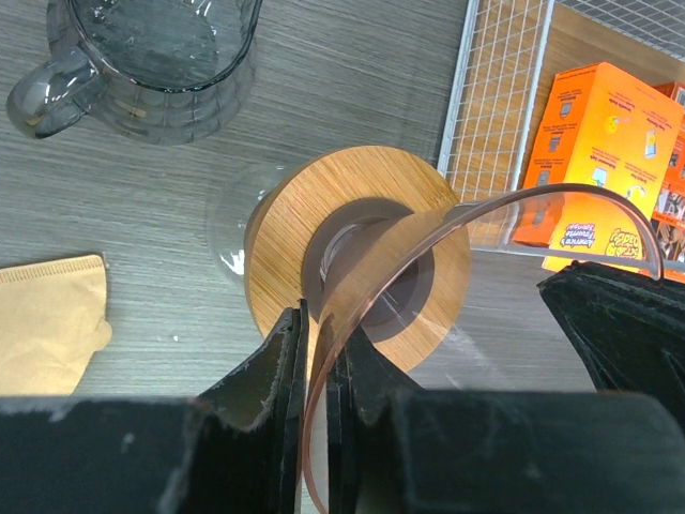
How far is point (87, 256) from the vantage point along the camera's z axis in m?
0.268

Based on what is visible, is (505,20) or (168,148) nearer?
(168,148)

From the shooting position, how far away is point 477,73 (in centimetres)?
34.5

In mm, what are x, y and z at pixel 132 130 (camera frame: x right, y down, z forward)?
(-115, -69, 247)

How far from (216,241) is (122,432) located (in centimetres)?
28.0

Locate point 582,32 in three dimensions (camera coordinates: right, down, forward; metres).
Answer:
(0.194, -0.181, 0.378)

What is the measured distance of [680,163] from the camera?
41.4 centimetres

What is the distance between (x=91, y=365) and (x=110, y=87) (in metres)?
0.174

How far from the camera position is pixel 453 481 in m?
0.030

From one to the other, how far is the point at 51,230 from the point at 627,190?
0.406 m

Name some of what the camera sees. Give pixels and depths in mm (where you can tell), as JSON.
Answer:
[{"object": "glass pitcher", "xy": [151, 64]}, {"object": "collar", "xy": [301, 214], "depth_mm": 183}]

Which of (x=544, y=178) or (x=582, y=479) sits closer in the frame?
(x=582, y=479)

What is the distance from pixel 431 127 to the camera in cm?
35.1

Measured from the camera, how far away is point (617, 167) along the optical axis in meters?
0.357

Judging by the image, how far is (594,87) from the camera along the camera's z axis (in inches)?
13.25

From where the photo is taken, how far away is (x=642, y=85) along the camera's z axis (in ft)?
1.155

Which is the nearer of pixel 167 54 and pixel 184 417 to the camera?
pixel 184 417

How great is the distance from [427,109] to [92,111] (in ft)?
0.740
